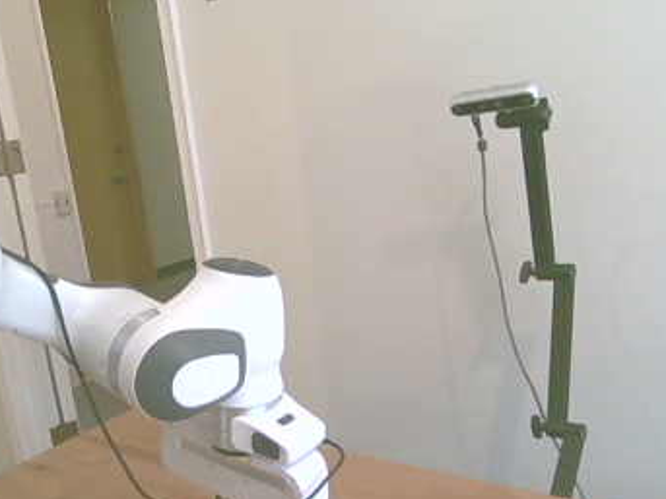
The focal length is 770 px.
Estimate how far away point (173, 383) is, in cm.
64.2
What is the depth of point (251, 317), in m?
0.69
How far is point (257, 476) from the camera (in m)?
0.76
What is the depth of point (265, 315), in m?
0.70
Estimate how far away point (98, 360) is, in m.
0.69
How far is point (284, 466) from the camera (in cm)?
72.0
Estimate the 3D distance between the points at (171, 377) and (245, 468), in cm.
17.6
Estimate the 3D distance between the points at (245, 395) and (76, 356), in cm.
16.1
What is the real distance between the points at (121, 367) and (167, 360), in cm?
4.8
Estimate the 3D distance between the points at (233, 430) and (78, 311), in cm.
18.2
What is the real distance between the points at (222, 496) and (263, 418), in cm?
13.0
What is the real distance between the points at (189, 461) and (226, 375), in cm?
18.6
